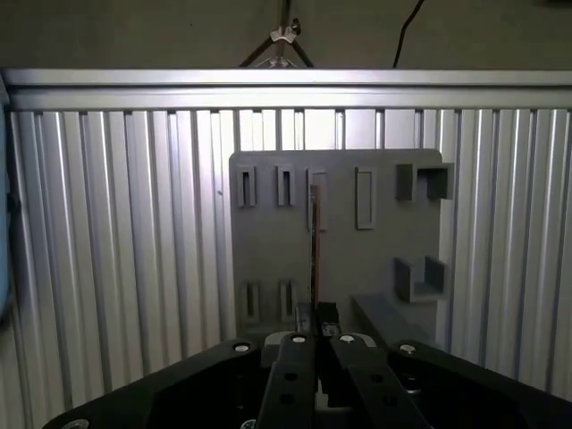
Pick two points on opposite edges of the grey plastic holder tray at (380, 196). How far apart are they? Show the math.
Real span ≈ 20.4 cm
Edge pixels: (234, 242), (438, 241)
Span in the image = √((438 - 234)² + (242 - 241)²) = 204 px
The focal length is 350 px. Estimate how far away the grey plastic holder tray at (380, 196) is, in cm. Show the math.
Depth = focal length × real span / span in the image = 350 × 20.4 / 204 = 35.0 cm
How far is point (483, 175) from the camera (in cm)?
35.6
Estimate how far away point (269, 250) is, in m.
0.340
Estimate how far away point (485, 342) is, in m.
0.379
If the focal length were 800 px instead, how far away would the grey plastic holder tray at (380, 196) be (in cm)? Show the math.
Depth = focal length × real span / span in the image = 800 × 20.4 / 204 = 80.0 cm
